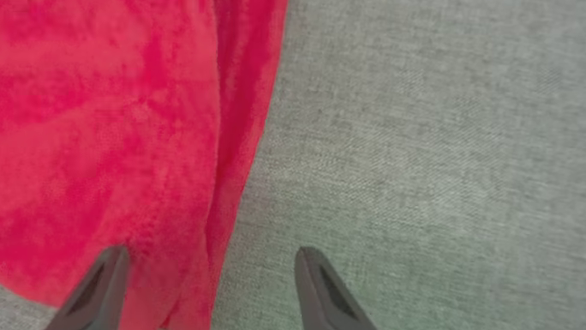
I need the actual distance from point (451, 155) to point (523, 3), not the on-screen one. (in centimeters)
=> 5.5
Locate the garment and estimate the distance from the camera (centimeters).
=> (0, 106), 11.6 centimeters
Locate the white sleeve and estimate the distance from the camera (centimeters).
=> not in view
